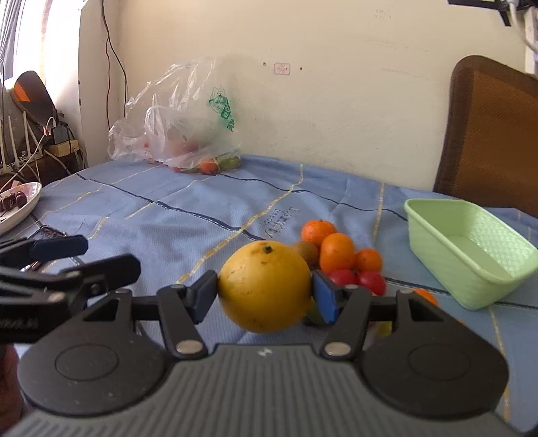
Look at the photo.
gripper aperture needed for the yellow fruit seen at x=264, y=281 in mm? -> 46
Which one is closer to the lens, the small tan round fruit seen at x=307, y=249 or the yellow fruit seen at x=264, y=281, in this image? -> yellow fruit
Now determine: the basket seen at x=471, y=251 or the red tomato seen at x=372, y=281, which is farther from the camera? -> basket
